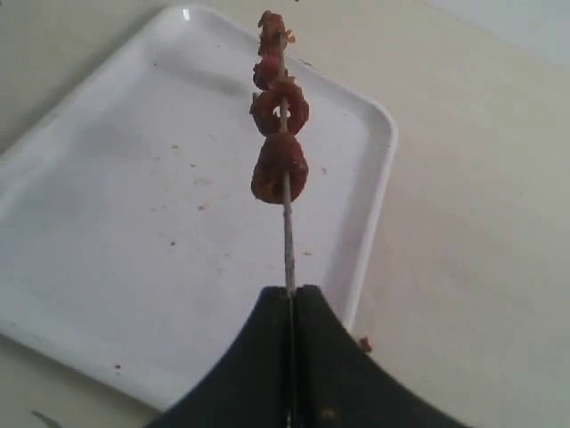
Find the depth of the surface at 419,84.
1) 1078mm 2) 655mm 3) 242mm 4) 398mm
4

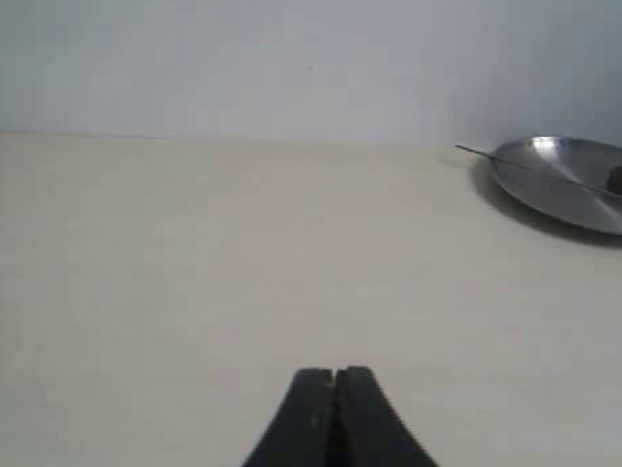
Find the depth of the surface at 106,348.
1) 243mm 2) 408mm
2

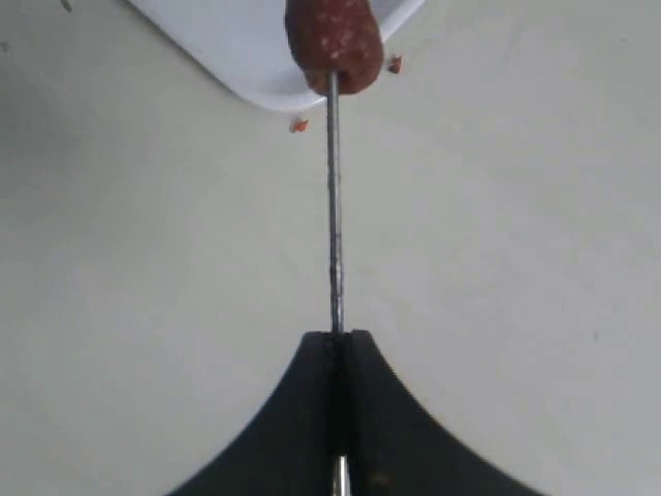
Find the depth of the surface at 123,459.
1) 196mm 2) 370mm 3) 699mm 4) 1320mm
1

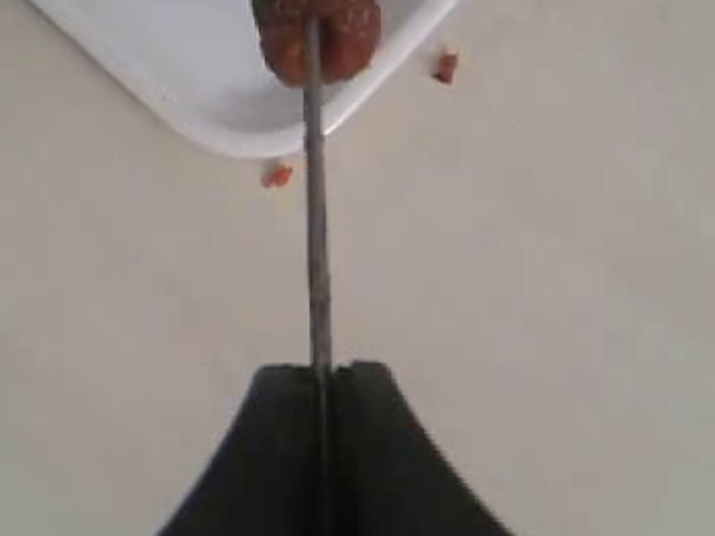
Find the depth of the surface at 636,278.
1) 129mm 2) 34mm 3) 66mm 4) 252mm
4

